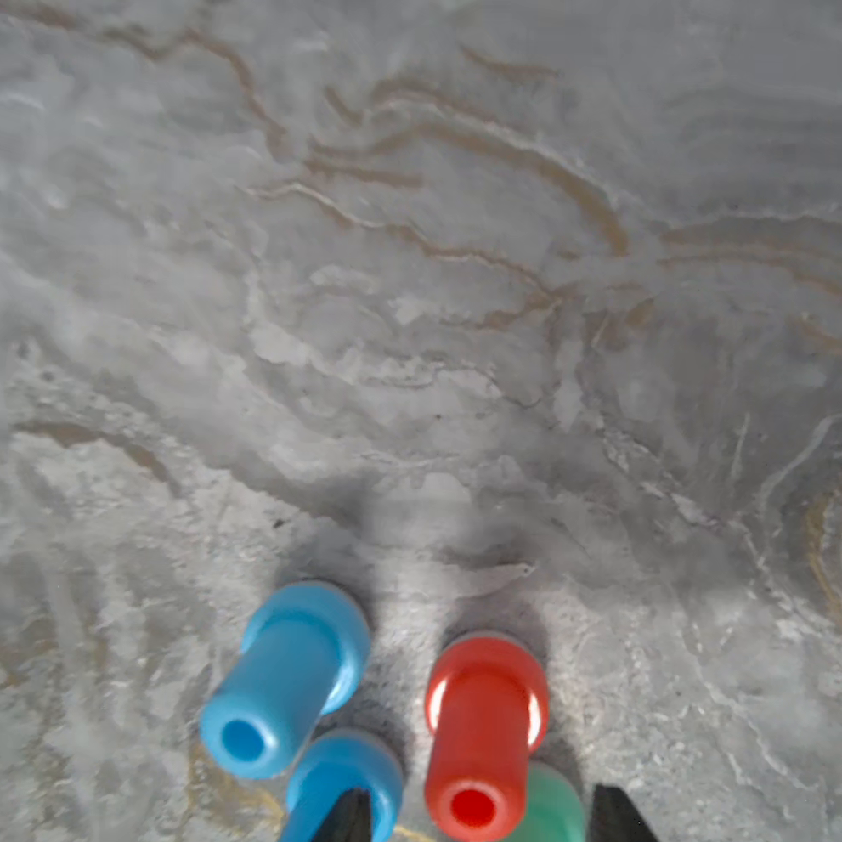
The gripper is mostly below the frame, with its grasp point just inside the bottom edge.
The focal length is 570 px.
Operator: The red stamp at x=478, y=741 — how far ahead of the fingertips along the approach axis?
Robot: 0.9 centimetres from the fingertips.
